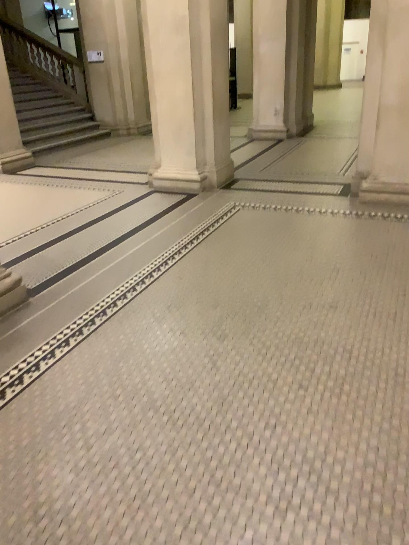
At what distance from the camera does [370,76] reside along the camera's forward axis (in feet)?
15.1

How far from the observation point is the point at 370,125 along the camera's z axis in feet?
15.6

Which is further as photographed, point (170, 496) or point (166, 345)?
point (166, 345)

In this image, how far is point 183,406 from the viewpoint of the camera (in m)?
2.18

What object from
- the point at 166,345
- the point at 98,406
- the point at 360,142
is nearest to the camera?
the point at 98,406

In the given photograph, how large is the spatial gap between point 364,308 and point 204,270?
49.7 inches

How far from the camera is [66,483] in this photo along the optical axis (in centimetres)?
180

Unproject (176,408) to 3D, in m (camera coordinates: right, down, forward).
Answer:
(-0.13, 0.68, 2.17)

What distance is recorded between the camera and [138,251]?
4027 millimetres

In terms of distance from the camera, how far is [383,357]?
2.46 meters

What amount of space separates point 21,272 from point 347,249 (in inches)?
107

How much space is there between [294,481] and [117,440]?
30.5 inches

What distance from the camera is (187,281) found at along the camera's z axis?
3.46 meters

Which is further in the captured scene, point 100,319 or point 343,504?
point 100,319

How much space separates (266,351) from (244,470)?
84 cm

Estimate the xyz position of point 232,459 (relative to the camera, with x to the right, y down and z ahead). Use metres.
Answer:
(0.12, 0.80, 1.87)

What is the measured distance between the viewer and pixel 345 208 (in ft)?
15.8

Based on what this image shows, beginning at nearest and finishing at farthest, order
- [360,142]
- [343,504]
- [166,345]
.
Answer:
[343,504]
[166,345]
[360,142]

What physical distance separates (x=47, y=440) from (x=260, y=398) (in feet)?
3.29

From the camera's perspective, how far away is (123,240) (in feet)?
14.0

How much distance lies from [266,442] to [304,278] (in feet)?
5.38

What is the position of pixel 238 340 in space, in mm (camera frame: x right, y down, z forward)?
(208, 441, 2682)

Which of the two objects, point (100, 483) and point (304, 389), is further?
point (304, 389)
